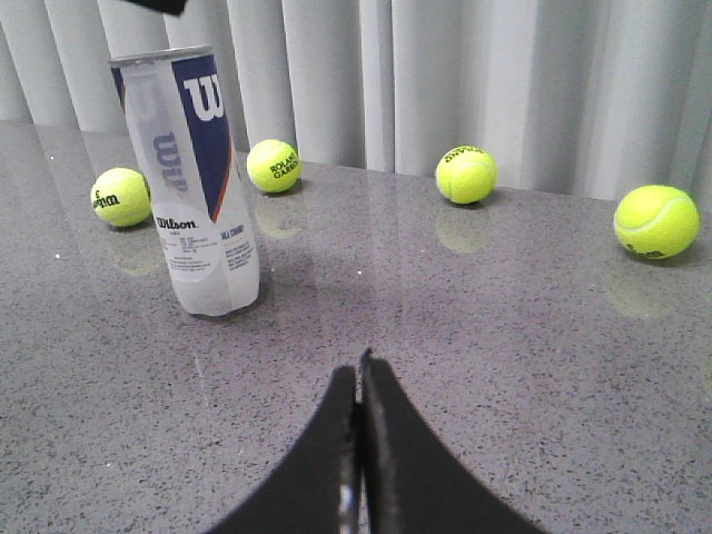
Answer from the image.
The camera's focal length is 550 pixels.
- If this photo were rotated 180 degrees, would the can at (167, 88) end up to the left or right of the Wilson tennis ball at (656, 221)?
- Right.
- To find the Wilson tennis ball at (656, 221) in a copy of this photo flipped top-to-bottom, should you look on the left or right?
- Right.
